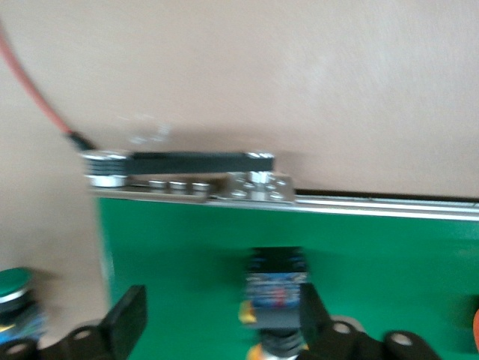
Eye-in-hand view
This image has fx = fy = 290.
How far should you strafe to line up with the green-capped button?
8.3 inches to the left

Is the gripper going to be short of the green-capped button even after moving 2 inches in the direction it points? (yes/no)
yes

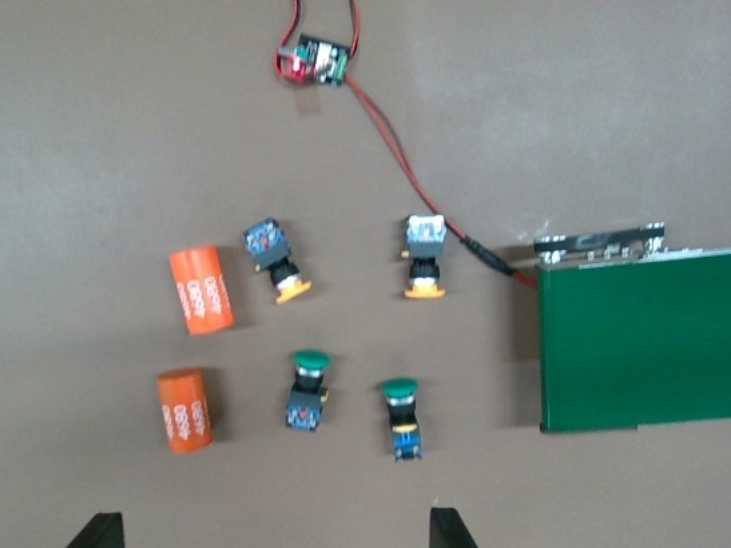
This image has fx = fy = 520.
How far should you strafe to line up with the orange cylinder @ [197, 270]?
4.0 inches to the left

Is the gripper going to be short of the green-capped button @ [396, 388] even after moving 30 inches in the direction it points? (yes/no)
no

